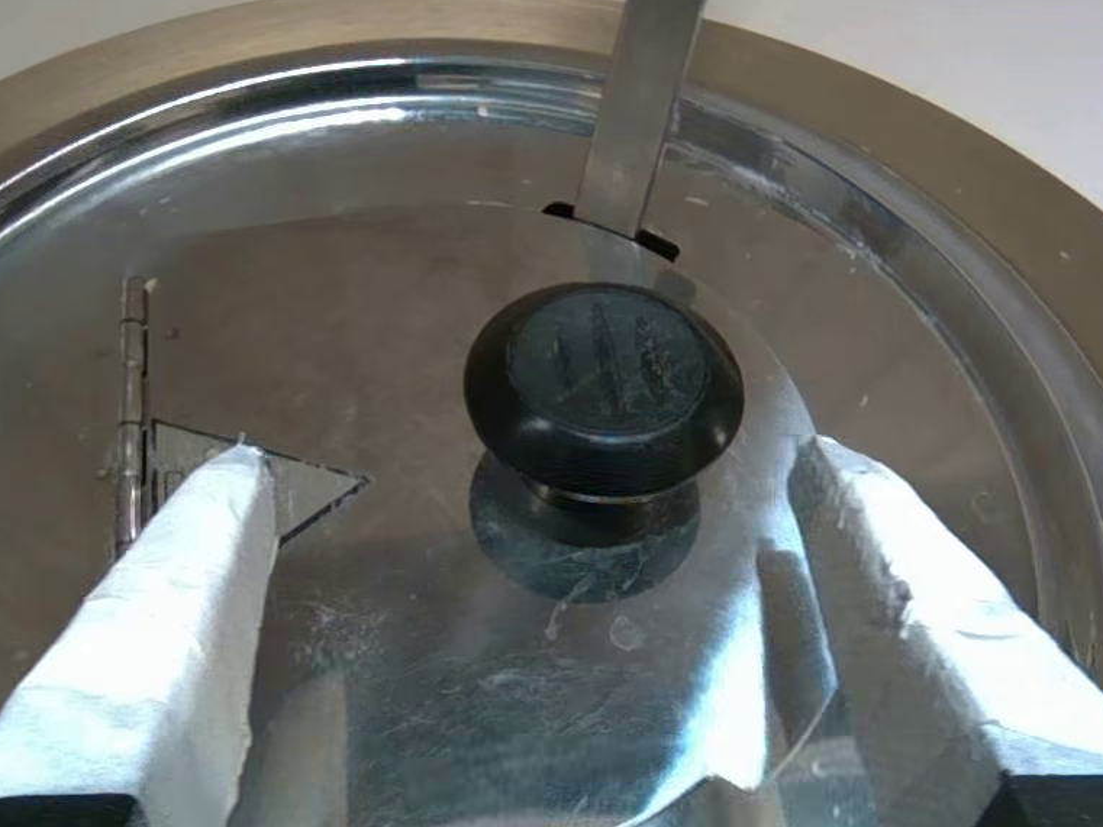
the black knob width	4 centimetres
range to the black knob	14 centimetres
